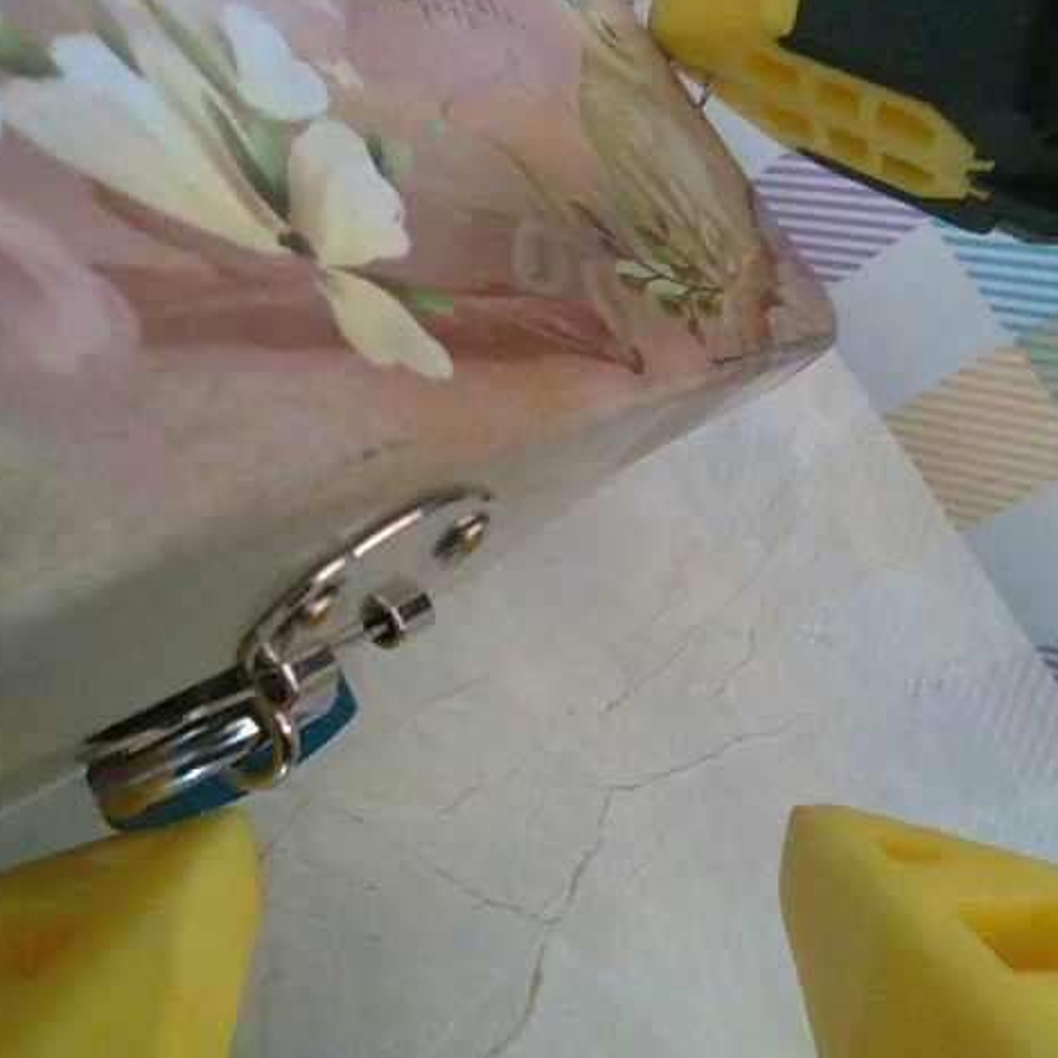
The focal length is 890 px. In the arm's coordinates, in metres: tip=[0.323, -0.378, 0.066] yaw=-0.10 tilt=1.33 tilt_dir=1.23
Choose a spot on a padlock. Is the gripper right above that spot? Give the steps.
Padlock: at (222, 765)
Where the gripper would land: (283, 962)
Gap right in the picture ~ -0.032 m
Gap up in the picture ~ 0.001 m
Picture right, in the arm's axes = (cos(yaw), sin(yaw)) = (cos(-0.10), sin(-0.10)) = (0.995, -0.100)
Picture up, in the arm's axes = (-sin(yaw), cos(yaw)) = (0.100, 0.995)
Move = gap right * picture right + gap up * picture up = -0.032 * (0.995, -0.100) + 0.001 * (0.100, 0.995) = (-0.032, 0.004) m
Target = tip + move = (0.323, -0.378) + (-0.032, 0.004) = (0.291, -0.374) m
Length of the move = sqrt((-0.032)**2 + 0.004**2) = 0.032 m
Lined up (within 0.02 m)? 0.032 >= 0.02, so no
